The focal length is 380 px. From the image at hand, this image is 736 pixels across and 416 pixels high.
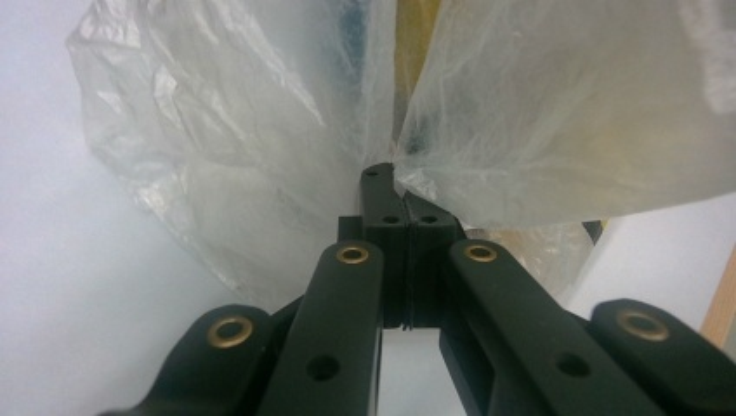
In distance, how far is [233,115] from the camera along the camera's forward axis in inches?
6.35

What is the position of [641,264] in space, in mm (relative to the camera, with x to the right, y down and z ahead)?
(136, 28, 184)

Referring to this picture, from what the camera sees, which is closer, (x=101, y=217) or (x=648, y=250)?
(x=101, y=217)

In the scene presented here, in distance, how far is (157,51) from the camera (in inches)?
6.41

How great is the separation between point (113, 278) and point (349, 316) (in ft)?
0.341

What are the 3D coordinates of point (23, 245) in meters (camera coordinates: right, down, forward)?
(-0.114, 0.012, 0.124)

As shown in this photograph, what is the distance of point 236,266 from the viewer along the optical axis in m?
0.132

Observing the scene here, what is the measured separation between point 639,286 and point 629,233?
30 mm

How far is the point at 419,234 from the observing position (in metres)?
0.088

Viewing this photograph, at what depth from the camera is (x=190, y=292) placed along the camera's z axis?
5.10 inches

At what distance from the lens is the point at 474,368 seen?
0.071 meters

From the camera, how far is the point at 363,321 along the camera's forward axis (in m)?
0.061

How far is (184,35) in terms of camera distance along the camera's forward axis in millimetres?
166

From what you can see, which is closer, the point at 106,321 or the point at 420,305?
the point at 420,305

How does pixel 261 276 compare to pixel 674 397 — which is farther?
pixel 261 276

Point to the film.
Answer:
[460, 155]

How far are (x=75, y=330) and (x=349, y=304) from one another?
0.103m

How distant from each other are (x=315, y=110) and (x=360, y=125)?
0.87 inches
